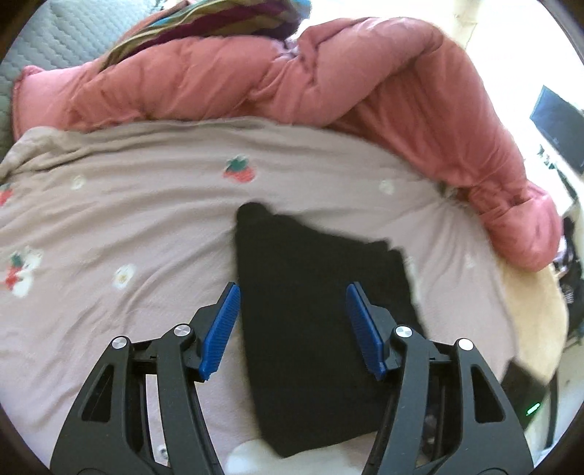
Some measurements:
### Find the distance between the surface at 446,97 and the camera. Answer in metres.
Close to 0.288 metres.

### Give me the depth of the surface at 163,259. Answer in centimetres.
Its depth is about 23.4 centimetres.

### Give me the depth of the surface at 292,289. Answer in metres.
Roughly 0.213 metres.

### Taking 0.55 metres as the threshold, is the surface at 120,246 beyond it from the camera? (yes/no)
no

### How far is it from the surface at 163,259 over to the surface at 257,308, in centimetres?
I get 13.0 centimetres.

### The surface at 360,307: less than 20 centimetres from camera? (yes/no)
yes

